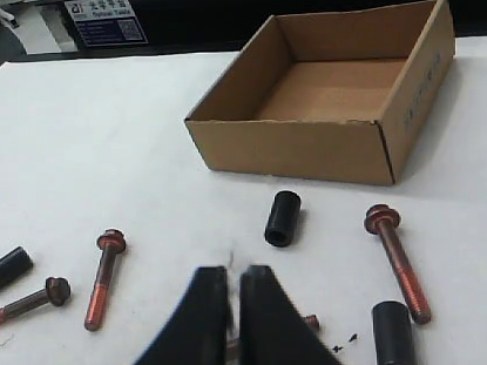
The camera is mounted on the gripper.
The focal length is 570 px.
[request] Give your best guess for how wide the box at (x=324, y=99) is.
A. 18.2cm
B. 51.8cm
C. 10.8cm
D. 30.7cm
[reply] A
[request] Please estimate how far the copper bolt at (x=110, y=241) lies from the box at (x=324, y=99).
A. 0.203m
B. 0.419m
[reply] A
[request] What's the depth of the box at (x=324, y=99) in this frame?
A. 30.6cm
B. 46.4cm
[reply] B
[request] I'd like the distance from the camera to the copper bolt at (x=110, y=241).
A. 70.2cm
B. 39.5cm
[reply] B
